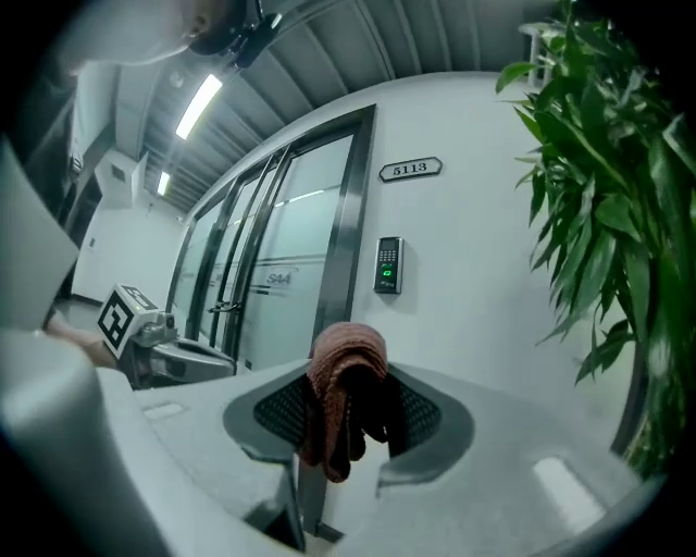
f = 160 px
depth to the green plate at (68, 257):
Not in the image
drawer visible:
Nope
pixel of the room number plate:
(410, 169)
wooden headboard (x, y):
Can't see any wooden headboard
